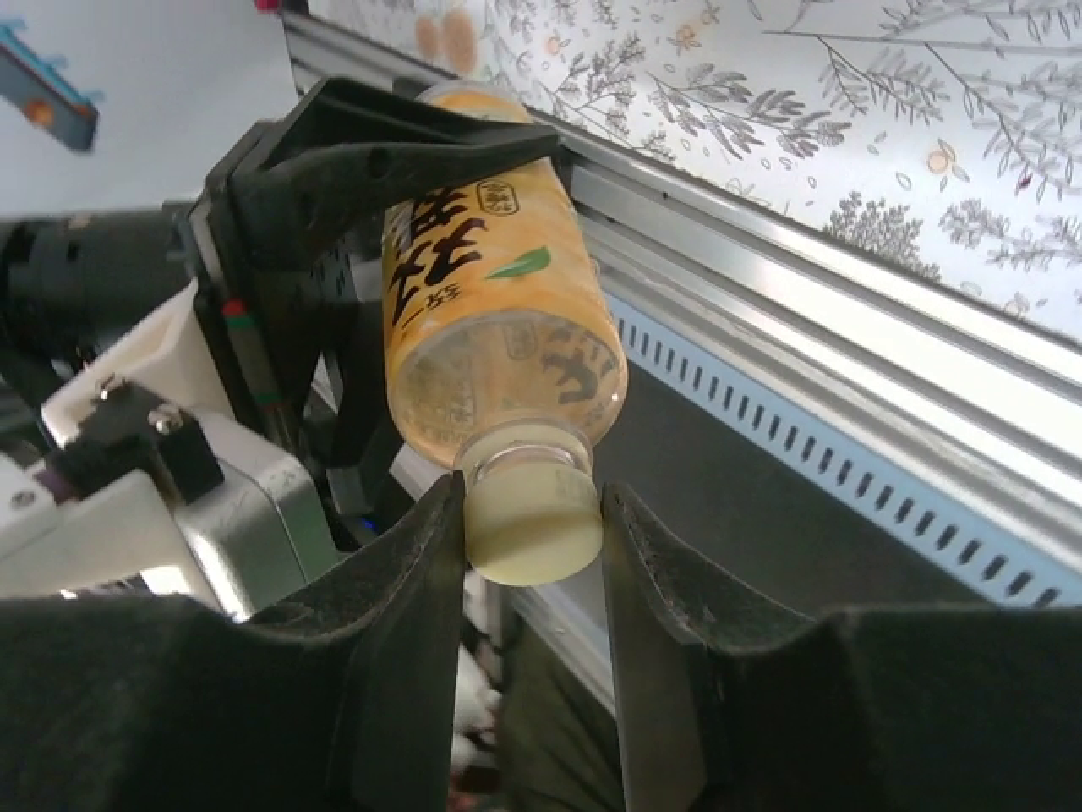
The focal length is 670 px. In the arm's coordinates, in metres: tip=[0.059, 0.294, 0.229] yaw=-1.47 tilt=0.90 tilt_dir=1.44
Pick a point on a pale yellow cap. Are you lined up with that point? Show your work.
Pale yellow cap: at (531, 508)
Spot straight below the gripper: (973, 231)
Offset right in the image ≈ 0.012 m (measured parallel to the ground, though from here the point appears left of the landing spot)
Offset up in the image ≈ 0.012 m (measured parallel to the ground, though from here the point appears below the landing spot)
Image right, in the arm's axes = (cos(yaw), sin(yaw)) = (cos(-1.47), sin(-1.47)) = (0.101, -0.995)
Image up, in the arm's axes = (-sin(yaw), cos(yaw)) = (0.995, 0.101)
Move = offset right × image right + offset up × image up = 0.012 × (0.101, -0.995) + 0.012 × (0.995, 0.101) = (0.013, -0.011) m
New position = tip + move = (0.059, 0.294) + (0.013, -0.011) = (0.072, 0.283) m
Length of the move = √(0.013² + (-0.011)²) = 0.017 m
Lined up (within 0.02 m)? 0.017 < 0.02, so yes
